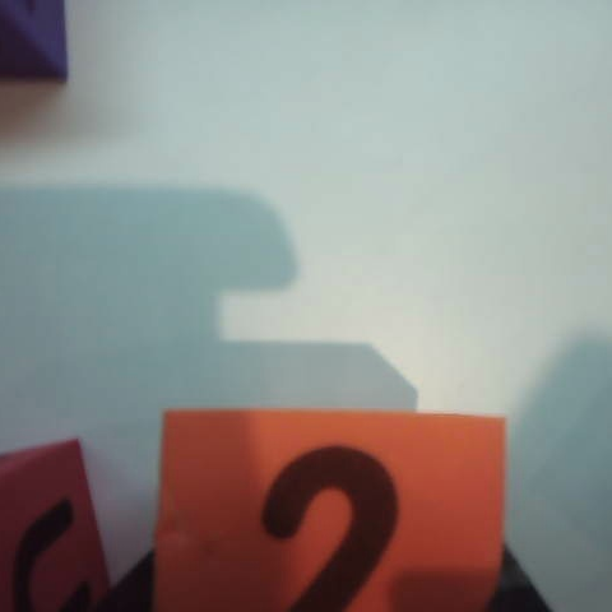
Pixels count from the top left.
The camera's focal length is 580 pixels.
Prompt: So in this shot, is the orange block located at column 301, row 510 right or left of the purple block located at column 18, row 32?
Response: right

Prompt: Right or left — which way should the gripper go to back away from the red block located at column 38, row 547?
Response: right

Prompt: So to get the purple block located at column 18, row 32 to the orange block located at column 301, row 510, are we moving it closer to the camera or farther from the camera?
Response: closer

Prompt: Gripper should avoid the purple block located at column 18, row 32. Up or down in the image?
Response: down

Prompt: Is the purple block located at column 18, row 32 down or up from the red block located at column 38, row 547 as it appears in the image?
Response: up

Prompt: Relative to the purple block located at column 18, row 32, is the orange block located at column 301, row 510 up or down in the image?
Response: down

